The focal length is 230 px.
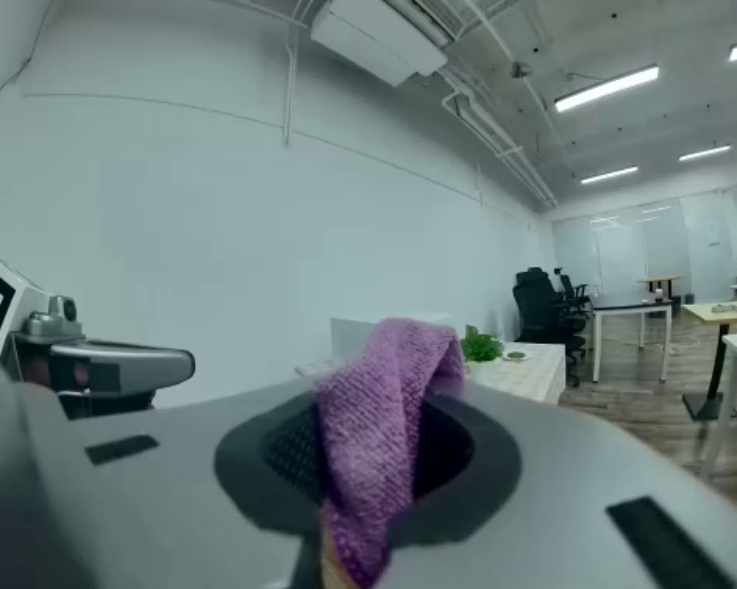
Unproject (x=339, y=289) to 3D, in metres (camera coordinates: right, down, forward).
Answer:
(-0.183, -0.028, 1.488)

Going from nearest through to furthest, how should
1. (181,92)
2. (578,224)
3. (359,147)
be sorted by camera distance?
(181,92) → (359,147) → (578,224)

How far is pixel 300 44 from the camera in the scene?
1.19 m

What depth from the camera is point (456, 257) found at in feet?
7.83

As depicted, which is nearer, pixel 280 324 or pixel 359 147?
pixel 280 324

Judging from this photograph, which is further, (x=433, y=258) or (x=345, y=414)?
(x=433, y=258)

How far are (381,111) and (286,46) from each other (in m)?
0.97

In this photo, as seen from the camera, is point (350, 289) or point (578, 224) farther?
point (578, 224)

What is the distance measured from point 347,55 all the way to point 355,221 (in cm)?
130.9

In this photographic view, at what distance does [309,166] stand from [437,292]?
154.0 cm

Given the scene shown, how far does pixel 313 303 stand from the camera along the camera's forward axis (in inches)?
54.12

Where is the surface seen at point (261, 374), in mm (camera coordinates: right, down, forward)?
(-563, 434, 1194)

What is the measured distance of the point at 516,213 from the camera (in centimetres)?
379.9

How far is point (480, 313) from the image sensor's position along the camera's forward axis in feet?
8.96

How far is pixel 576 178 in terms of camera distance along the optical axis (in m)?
3.70

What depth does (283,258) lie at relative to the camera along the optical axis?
1257mm

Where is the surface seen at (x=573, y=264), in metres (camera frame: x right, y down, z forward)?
(4.702, -0.514, 4.348)

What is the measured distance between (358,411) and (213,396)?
1326mm

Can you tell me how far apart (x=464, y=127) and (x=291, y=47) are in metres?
2.62

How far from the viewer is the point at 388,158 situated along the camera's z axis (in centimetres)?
175.1

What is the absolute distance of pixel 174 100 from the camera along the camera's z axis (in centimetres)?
78.3

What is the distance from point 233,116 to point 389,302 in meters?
1.60

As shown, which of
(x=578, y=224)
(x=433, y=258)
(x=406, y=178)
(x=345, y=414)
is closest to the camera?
(x=345, y=414)
